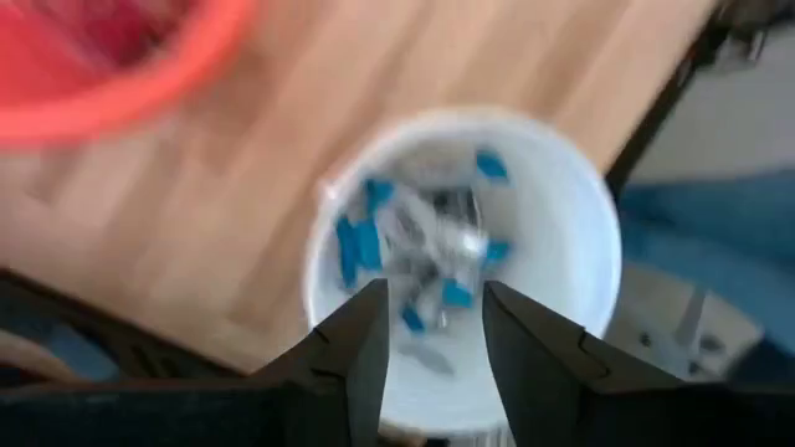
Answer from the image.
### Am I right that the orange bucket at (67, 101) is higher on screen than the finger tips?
Yes

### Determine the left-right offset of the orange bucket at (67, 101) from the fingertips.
Left 11 centimeters

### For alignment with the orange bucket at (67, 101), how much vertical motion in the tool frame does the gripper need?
Up 5 centimeters

